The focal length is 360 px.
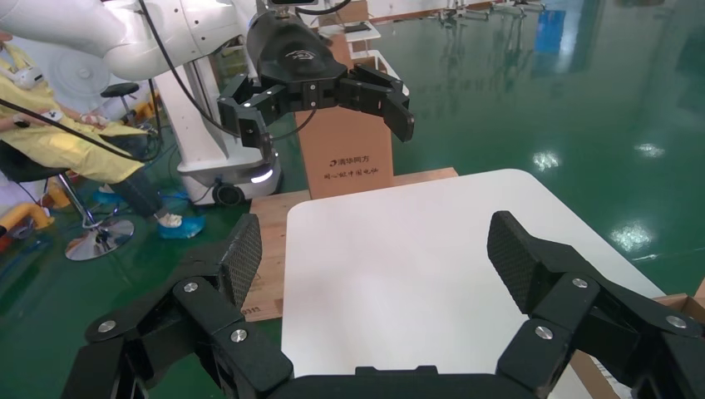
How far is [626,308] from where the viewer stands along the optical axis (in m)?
0.093

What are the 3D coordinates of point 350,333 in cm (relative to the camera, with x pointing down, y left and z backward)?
(18.1, 0.6, -50.4)

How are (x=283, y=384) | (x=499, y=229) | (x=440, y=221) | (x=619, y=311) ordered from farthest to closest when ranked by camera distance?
(x=440, y=221), (x=499, y=229), (x=619, y=311), (x=283, y=384)

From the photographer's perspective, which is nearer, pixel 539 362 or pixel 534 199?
pixel 539 362

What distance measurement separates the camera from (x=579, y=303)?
0.090m

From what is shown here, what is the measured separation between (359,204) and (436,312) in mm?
303

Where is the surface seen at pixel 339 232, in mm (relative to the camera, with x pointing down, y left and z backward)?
(55, 29, -693)

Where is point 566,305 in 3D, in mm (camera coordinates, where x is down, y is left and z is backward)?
(25, -52, -89)

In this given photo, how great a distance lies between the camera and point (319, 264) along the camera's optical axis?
2.039 feet

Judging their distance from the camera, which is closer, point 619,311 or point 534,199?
point 619,311

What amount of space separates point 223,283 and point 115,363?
3.7 centimetres

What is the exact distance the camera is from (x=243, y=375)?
0.072 metres

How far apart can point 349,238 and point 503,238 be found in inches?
21.43

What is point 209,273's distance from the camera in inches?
4.20

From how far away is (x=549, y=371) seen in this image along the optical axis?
7.1cm

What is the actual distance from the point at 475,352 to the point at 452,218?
0.296 metres

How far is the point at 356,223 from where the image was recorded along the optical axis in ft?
2.345

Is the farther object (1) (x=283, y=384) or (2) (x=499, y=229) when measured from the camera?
(2) (x=499, y=229)

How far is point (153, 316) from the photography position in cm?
9.4

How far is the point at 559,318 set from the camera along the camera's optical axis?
0.277 feet

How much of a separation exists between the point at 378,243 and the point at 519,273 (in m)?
0.539

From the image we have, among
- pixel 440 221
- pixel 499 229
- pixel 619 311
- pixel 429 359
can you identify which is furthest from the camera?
pixel 440 221

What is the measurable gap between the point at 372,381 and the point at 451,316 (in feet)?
1.623
